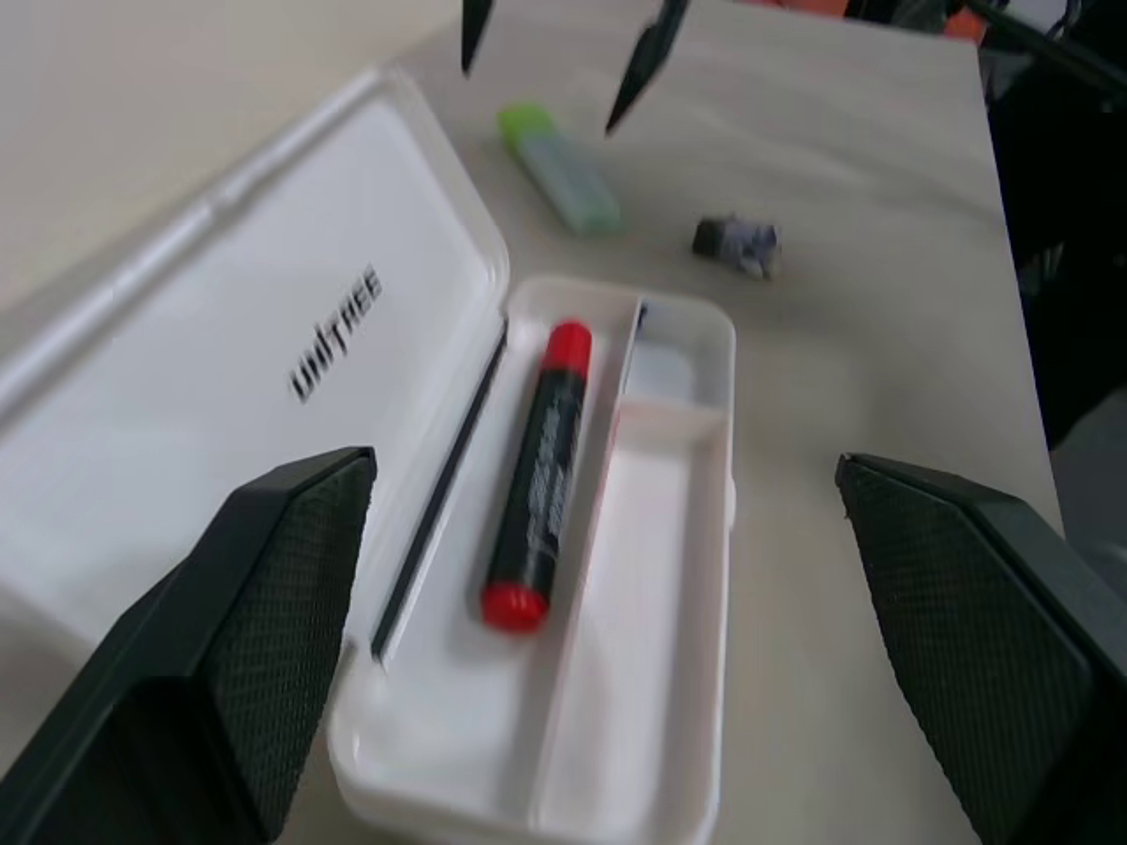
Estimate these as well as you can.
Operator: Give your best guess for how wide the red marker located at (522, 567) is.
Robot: 1.6 cm
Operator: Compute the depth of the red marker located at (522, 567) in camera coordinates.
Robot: 18.1 cm
